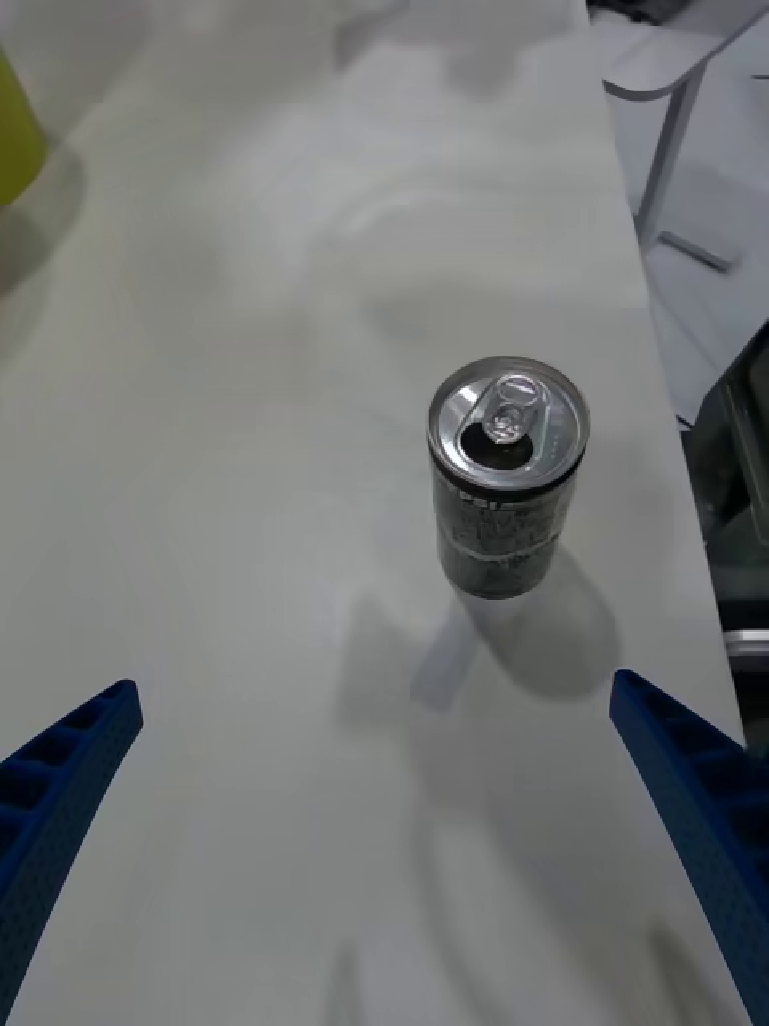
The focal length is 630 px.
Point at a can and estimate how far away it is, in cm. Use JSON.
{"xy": [507, 476], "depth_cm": 19.7}
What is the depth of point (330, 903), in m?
0.238
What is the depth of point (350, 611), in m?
0.290
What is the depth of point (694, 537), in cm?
28.7
